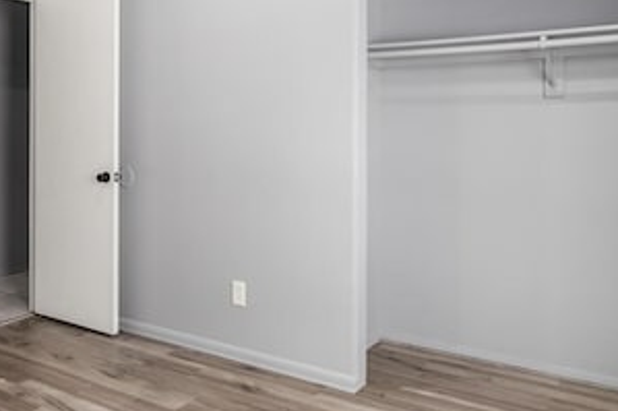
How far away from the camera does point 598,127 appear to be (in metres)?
3.01

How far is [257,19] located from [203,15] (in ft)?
1.20

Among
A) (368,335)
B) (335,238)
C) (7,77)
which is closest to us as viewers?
(335,238)

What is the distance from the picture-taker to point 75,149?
368cm

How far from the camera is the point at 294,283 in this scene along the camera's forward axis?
10.4 ft

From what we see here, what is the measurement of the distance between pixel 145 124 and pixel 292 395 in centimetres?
169

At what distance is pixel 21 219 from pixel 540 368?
4117 millimetres

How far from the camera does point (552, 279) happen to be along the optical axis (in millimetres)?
3208

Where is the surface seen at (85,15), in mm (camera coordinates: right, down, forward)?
(-1305, -1111, 3526)

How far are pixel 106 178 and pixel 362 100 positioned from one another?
1.56m

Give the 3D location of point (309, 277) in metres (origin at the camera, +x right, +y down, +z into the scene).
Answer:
(-0.01, 0.34, 3.11)

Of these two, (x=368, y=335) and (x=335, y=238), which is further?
(x=368, y=335)

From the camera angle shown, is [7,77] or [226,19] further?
[7,77]

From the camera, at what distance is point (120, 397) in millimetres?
2882

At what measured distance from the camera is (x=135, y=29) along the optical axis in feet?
11.7

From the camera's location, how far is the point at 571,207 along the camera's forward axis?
10.3 feet

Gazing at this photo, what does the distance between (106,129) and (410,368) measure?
2072 mm

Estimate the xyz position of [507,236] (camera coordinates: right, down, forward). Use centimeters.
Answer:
(100, 14, 330)

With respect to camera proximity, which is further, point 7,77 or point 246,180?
point 7,77

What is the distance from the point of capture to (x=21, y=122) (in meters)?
5.13

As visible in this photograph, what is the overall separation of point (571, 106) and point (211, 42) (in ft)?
5.97

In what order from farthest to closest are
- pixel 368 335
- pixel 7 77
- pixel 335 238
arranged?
1. pixel 7 77
2. pixel 368 335
3. pixel 335 238

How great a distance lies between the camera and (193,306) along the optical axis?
3511mm
